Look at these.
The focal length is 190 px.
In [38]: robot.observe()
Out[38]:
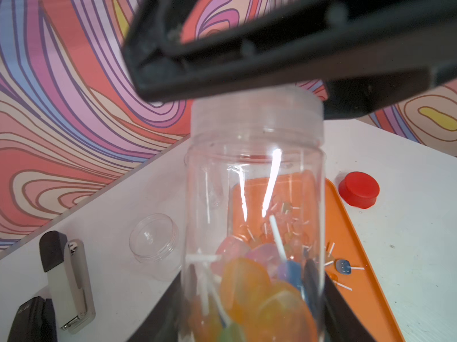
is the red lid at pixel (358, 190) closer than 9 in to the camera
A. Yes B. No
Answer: B
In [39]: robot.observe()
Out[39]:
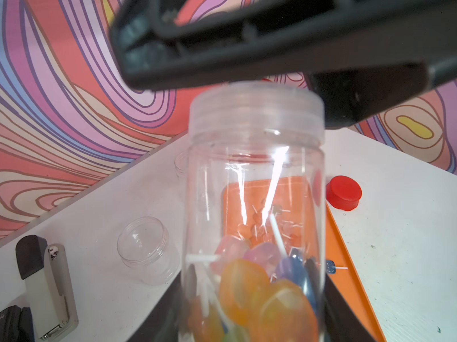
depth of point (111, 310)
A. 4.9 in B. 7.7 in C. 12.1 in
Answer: C
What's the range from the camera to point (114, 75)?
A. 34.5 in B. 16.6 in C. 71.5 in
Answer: B
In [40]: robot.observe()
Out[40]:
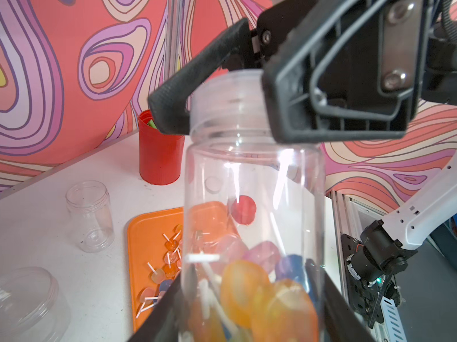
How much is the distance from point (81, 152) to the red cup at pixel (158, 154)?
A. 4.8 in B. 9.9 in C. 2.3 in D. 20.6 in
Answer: B
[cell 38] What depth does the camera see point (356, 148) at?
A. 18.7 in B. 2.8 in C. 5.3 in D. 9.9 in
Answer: A
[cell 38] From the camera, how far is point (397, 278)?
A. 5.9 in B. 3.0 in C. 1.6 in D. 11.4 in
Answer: D
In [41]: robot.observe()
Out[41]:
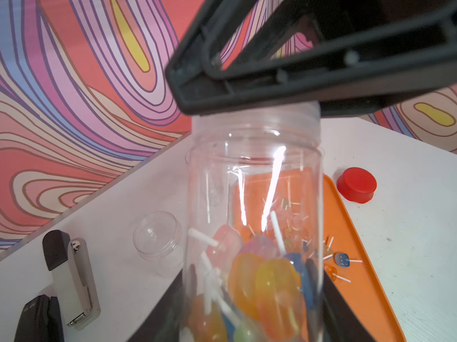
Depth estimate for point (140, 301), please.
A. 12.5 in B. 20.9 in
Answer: A
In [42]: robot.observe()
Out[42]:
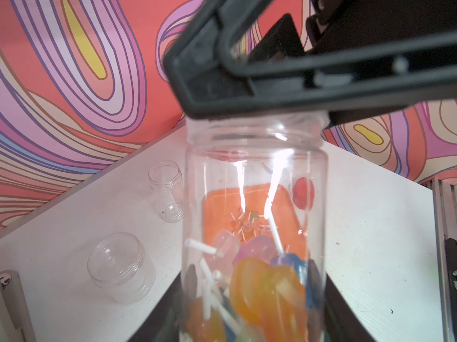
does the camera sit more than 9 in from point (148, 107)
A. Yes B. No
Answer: A
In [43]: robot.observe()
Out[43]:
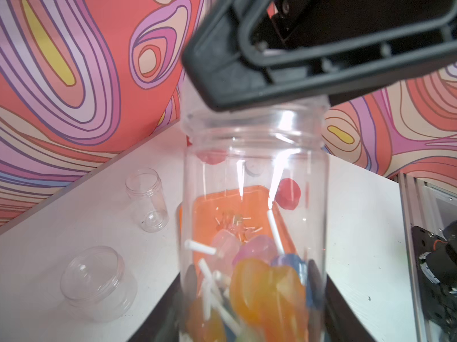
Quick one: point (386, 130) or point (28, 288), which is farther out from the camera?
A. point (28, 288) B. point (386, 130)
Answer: B
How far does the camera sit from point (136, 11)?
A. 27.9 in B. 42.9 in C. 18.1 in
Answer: C
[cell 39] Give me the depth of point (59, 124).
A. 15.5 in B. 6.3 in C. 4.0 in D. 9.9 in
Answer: A
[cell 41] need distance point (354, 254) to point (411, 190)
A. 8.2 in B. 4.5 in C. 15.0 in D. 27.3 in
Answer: A
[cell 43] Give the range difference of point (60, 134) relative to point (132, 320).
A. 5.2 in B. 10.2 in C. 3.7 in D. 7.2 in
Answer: A
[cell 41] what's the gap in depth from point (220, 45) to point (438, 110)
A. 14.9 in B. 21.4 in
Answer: A
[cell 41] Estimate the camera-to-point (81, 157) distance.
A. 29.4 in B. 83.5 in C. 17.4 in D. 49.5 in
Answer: C
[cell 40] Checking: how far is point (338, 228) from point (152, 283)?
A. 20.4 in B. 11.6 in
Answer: A
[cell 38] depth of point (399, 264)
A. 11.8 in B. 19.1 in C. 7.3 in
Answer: A
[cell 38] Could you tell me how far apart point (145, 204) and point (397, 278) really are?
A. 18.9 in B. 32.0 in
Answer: A
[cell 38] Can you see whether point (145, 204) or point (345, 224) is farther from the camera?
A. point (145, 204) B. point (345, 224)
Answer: A
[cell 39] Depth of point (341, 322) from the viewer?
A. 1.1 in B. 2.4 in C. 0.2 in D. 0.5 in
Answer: B
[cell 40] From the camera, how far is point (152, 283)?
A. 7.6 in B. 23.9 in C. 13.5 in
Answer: C
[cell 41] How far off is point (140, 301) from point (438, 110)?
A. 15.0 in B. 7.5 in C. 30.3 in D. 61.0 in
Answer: C
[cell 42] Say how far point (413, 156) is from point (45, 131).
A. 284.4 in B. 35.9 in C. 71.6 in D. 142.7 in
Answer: B
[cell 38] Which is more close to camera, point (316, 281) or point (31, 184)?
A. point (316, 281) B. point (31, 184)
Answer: A
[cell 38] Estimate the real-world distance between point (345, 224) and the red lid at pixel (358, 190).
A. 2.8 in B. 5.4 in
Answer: A
